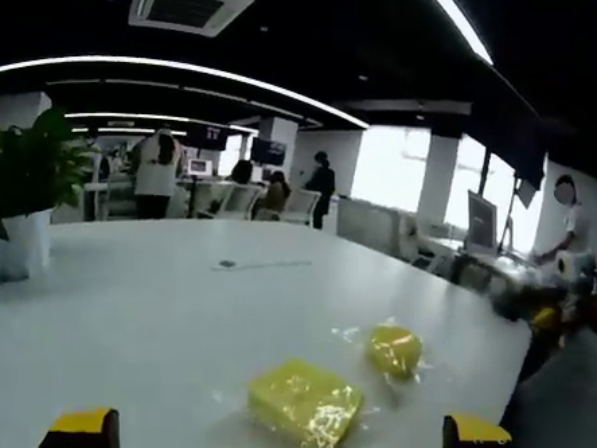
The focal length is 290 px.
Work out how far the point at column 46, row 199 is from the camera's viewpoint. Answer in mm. 380 millimetres
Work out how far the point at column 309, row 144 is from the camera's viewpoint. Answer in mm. 6115 millimetres
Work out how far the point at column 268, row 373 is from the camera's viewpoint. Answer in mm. 224 millimetres
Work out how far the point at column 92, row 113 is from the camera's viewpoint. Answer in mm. 4390 millimetres
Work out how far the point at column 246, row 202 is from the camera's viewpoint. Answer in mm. 2732 millimetres
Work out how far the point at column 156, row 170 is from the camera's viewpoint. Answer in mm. 2446 millimetres
